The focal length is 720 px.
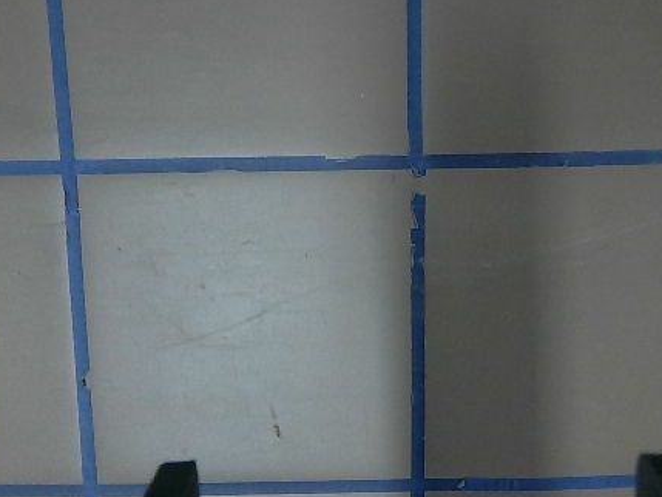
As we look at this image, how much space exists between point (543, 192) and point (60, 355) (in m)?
0.360

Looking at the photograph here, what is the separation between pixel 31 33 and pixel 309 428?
33.2 cm

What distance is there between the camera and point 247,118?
486mm

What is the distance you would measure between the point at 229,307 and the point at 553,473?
0.268 metres

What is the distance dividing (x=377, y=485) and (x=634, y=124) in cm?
31.8

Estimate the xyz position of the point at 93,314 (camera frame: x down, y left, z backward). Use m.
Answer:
(0.046, 0.167, -0.521)

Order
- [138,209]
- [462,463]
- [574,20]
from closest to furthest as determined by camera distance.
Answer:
[574,20], [138,209], [462,463]

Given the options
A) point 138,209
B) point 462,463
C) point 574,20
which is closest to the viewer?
point 574,20

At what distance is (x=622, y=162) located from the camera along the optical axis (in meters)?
0.484

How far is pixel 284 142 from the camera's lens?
489 mm

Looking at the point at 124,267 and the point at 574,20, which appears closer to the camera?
the point at 574,20

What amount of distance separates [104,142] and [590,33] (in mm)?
334

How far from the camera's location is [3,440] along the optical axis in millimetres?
545

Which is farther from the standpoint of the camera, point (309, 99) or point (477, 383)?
point (477, 383)

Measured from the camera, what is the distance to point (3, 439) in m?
0.545

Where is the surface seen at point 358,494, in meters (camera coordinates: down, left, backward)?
(0.182, -0.021, -0.545)

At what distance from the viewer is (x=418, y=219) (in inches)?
19.59

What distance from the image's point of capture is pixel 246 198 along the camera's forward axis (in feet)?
1.635

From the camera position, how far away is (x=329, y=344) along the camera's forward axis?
0.520 meters

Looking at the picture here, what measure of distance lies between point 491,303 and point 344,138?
0.511 feet

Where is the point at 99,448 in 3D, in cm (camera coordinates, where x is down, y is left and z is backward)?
(14.6, 16.9, -54.4)

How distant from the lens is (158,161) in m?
0.495

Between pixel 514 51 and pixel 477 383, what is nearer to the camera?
pixel 514 51
